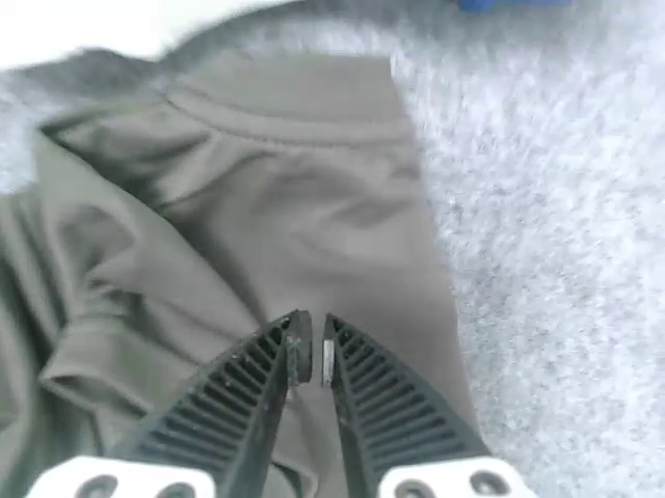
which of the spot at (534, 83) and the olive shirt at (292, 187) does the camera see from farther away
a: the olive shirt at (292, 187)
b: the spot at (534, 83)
b

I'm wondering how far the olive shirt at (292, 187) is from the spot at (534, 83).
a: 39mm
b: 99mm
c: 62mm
b

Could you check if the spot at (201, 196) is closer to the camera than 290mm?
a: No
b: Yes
b

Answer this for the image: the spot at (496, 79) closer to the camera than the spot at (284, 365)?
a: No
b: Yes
a

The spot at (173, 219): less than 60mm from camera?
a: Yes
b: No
b

